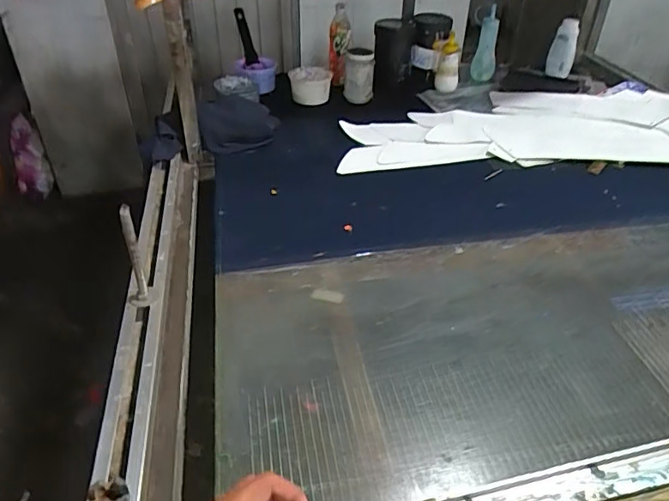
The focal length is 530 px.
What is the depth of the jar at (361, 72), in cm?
150.4
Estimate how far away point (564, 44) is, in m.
1.60
